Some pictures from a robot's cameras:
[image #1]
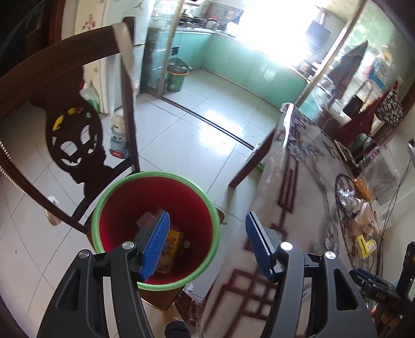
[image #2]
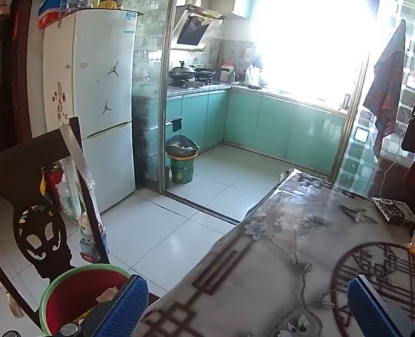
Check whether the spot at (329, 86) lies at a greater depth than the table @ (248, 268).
yes
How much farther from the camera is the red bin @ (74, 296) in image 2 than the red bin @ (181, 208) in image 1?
10 centimeters
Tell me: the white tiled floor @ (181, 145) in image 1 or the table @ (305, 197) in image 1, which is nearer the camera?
the table
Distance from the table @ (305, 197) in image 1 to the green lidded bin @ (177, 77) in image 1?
178 centimeters
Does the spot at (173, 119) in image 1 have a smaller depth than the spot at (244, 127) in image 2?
yes
